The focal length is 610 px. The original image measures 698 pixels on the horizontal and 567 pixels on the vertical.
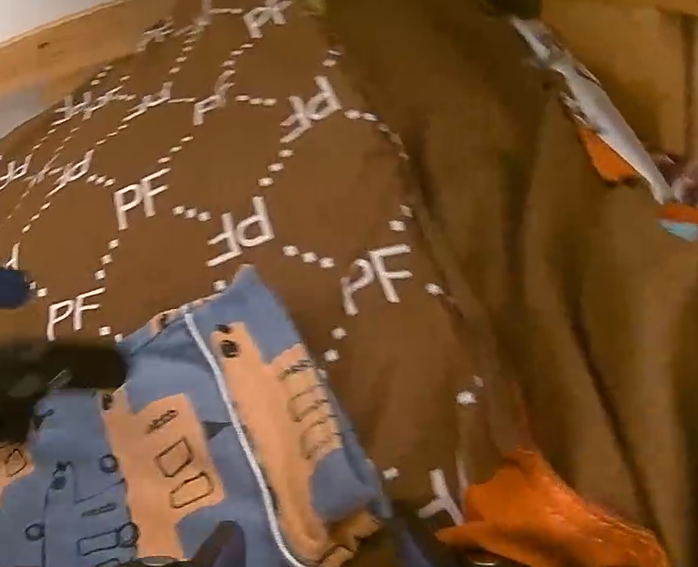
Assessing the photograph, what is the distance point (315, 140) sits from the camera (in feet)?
0.944

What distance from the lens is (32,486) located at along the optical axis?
0.226 metres

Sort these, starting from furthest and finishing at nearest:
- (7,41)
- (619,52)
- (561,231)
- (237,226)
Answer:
(7,41) → (619,52) → (237,226) → (561,231)

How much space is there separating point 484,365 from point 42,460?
7.52 inches

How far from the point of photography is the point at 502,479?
150 millimetres

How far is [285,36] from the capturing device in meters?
0.336

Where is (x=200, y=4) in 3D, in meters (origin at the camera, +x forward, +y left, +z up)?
(0.416, 0.107, 0.213)

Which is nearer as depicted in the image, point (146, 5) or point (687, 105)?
point (687, 105)

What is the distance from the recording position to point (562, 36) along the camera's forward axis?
0.369 metres

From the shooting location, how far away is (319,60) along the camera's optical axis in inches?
12.21

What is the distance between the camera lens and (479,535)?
0.137m

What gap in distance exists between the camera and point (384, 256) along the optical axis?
250 millimetres

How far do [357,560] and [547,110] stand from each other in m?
0.208

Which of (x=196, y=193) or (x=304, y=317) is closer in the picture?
(x=304, y=317)

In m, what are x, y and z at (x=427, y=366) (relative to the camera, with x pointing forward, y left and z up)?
(0.206, -0.027, -0.028)

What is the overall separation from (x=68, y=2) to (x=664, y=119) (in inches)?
21.53

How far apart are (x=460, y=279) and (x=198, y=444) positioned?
0.376 feet

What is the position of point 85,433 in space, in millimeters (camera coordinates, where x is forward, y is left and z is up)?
(239, 113, -61)

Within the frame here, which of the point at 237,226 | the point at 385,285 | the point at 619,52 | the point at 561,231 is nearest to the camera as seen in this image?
the point at 561,231

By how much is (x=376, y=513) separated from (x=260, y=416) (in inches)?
2.28

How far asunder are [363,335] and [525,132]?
13.0 cm

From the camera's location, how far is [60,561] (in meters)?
0.186

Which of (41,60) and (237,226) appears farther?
(41,60)
